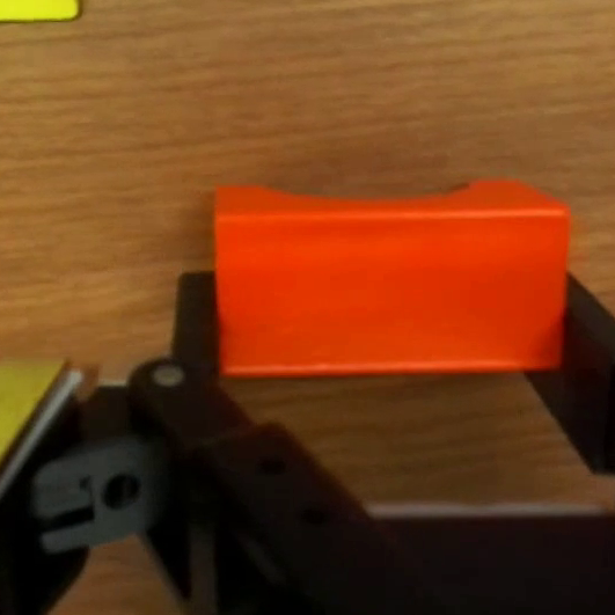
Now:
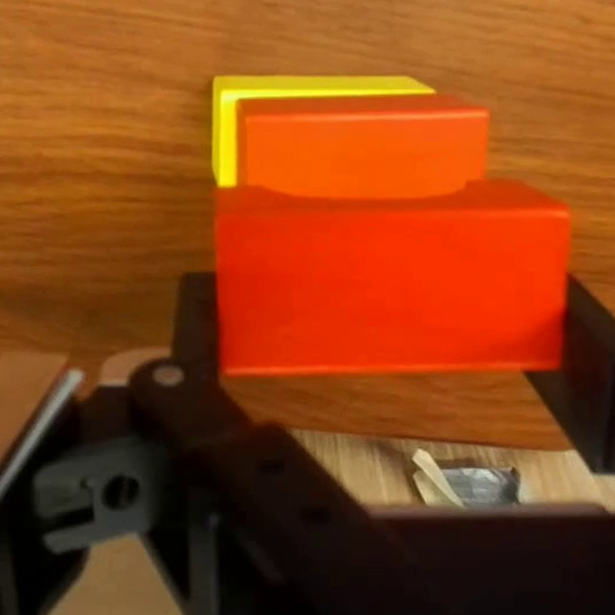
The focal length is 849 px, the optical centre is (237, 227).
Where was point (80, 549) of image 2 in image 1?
on the gripper
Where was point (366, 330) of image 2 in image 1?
moved
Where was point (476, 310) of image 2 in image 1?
moved
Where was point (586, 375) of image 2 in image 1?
on the gripper
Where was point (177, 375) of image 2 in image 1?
on the gripper
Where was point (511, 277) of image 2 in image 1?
moved
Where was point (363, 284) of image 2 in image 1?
moved
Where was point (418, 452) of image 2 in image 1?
out of view
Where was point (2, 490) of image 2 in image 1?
on the gripper
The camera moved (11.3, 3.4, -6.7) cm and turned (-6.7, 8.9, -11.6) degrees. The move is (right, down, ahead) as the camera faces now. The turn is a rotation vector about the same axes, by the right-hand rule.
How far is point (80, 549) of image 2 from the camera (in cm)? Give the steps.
Same point in image 1: it moves with the camera, so can't triangulate
Depth ~ 11.8 cm
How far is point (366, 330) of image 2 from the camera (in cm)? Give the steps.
Same point in image 1: it moved, so can't triangulate
Depth ~ 15.1 cm
